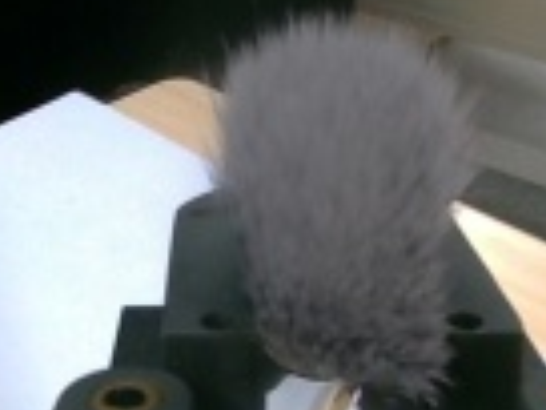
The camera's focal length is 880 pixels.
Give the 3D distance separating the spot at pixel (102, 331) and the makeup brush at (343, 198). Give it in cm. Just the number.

40.8

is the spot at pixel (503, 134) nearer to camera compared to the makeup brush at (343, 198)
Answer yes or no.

No

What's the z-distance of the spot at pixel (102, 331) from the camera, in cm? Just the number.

46.8

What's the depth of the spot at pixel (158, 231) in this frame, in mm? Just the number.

543

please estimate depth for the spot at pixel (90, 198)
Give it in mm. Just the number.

579

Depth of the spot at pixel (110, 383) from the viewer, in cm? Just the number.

6.9

